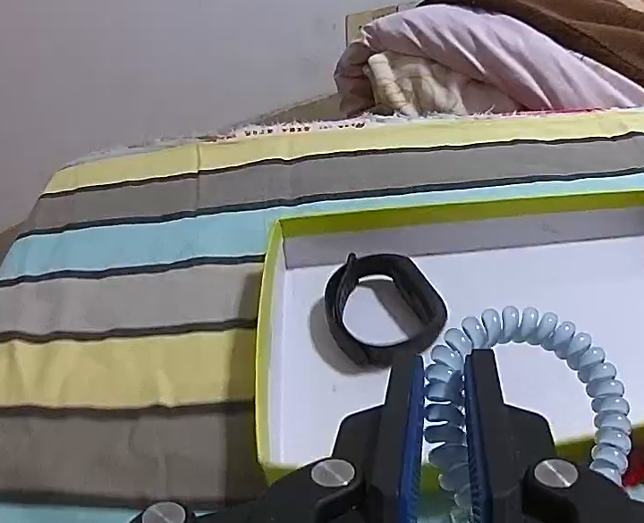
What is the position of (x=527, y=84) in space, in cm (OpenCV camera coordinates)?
(22.9, -20.2, 57.1)

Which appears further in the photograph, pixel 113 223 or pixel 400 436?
pixel 113 223

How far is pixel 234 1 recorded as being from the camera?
3.912ft

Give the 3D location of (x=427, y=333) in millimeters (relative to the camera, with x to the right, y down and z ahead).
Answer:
(49, 34, 254)

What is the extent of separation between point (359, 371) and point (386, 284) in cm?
6.1

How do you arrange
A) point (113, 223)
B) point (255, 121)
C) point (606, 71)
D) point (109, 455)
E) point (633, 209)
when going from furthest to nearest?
point (255, 121) → point (606, 71) → point (113, 223) → point (633, 209) → point (109, 455)

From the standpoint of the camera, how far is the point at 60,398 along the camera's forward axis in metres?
0.256

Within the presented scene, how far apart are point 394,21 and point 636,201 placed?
0.498 meters

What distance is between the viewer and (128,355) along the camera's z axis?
0.908 ft

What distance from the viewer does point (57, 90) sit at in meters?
1.079

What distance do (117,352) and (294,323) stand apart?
3.86 inches

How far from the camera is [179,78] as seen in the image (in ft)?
4.022

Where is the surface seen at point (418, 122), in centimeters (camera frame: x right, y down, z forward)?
(7.6, -11.2, 43.2)

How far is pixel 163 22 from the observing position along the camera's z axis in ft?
3.701

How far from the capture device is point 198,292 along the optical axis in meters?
0.309

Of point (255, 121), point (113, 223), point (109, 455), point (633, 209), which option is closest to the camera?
point (109, 455)

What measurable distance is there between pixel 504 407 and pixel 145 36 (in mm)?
1235

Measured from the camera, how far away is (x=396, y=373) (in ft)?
0.365

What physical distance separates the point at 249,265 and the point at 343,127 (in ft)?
0.564

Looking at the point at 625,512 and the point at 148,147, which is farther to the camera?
the point at 148,147

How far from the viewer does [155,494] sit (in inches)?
8.51

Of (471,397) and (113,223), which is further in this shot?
(113,223)

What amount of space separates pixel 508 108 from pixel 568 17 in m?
0.188
